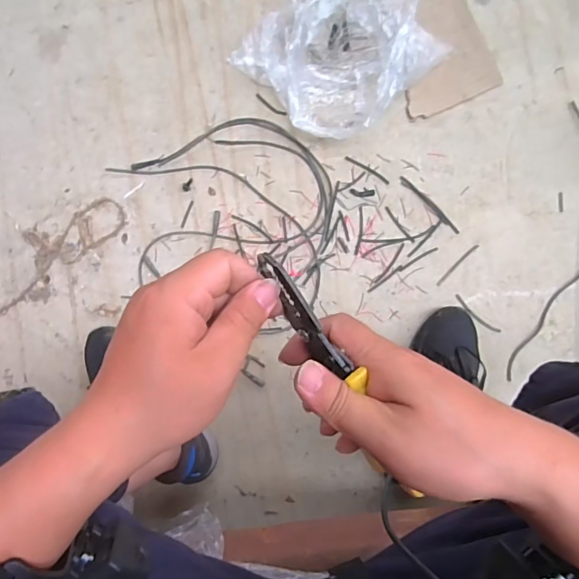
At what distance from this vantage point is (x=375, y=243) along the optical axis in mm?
772

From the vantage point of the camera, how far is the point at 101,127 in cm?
75.2

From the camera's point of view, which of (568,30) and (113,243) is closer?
(113,243)

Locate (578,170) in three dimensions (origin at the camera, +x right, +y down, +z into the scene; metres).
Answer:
(0.467, -0.189, 0.811)

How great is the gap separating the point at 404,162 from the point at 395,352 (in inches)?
23.77

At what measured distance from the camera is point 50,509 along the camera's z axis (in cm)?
19.0

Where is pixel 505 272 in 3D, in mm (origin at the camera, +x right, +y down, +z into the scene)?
(350, -24, 788)

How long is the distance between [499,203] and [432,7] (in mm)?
338

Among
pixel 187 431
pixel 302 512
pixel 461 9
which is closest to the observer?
pixel 187 431

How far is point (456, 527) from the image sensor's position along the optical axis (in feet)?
1.258

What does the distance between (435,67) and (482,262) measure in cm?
32.5

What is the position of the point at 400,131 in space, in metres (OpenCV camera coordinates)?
(0.177, -0.253, 0.788)

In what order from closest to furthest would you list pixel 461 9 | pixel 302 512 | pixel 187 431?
pixel 187 431 → pixel 302 512 → pixel 461 9

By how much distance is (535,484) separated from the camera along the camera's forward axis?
209mm

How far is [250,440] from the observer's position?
0.717 metres

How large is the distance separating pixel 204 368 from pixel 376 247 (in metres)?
0.601

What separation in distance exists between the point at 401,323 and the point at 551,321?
248mm

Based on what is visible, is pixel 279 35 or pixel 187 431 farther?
pixel 279 35

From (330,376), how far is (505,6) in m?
0.843

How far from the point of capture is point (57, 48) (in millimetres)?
753

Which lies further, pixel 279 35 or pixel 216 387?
pixel 279 35

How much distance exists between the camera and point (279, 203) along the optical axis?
0.763 meters

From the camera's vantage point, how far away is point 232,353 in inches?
8.59
